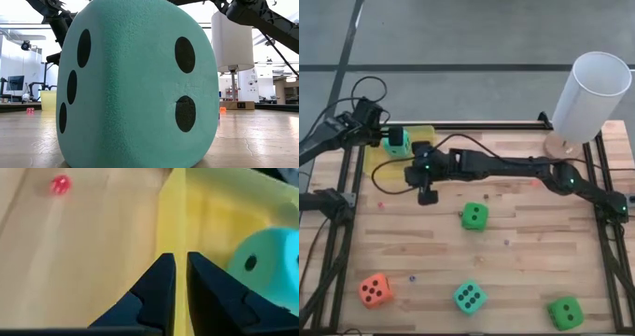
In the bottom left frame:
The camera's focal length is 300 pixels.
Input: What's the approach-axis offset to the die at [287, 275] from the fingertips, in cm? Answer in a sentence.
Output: In the gripper's forward direction, the gap from the tips to the die at [287, 275] measures 12.9 cm.
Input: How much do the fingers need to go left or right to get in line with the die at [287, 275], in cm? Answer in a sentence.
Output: Taken left-right from the claw, the die at [287, 275] is located 10.3 cm right.
